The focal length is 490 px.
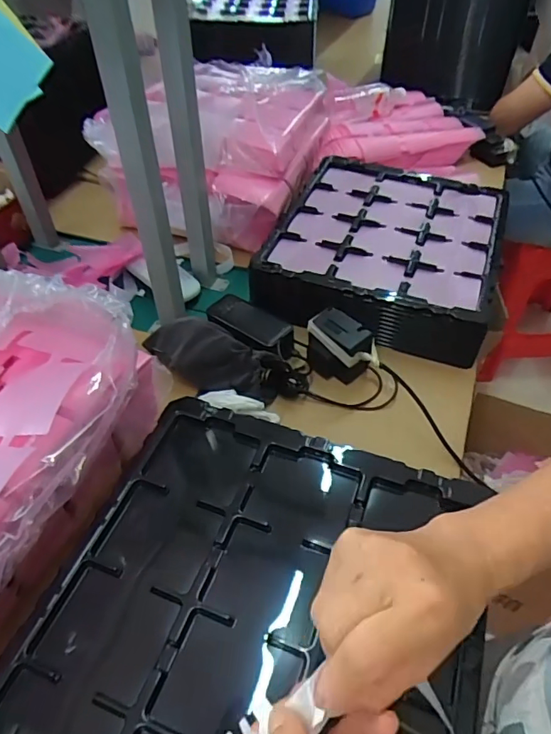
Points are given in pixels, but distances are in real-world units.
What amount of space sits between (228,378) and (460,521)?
14.79 inches

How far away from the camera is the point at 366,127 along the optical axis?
3.500 feet

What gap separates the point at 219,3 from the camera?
4.832ft

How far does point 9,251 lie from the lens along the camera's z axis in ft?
2.641

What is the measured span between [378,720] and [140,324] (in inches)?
26.65

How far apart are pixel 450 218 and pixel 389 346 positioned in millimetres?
269

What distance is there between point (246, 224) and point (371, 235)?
0.205 meters

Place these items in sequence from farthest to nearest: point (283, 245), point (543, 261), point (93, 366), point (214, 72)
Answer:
point (543, 261), point (214, 72), point (283, 245), point (93, 366)

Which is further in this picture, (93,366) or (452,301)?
(452,301)

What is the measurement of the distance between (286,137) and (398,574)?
724 millimetres

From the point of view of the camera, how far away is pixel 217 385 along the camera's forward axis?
640 mm

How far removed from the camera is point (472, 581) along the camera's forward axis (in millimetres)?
278

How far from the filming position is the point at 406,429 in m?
0.618

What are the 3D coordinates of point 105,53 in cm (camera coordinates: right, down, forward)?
(-16.8, -30.9, 48.1)

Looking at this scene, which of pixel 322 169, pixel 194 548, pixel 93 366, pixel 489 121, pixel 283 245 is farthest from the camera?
pixel 489 121

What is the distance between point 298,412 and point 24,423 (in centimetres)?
32.9

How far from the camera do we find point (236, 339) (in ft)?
2.133

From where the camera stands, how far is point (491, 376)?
5.098 feet

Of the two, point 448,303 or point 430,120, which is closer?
point 448,303

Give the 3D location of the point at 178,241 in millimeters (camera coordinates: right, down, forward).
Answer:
(-168, -217, 848)

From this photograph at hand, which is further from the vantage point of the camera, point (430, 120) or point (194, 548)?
point (430, 120)

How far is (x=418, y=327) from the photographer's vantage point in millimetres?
649

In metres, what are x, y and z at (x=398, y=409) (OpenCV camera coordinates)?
(0.158, 0.054, 0.625)
